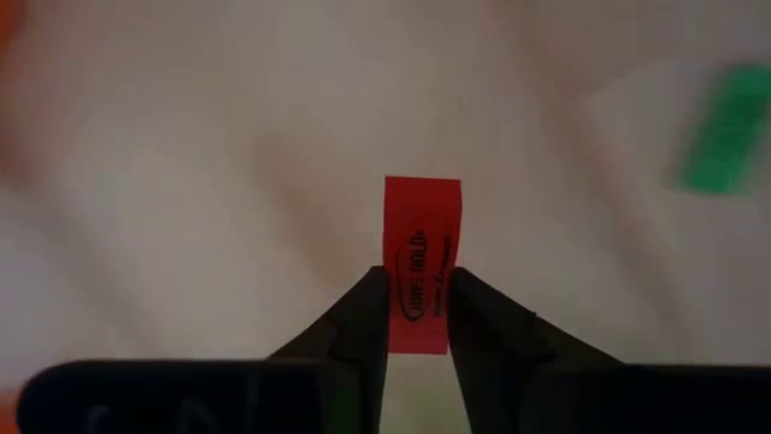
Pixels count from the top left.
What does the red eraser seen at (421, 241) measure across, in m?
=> 0.017 m
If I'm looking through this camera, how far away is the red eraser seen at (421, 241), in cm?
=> 9.5 cm
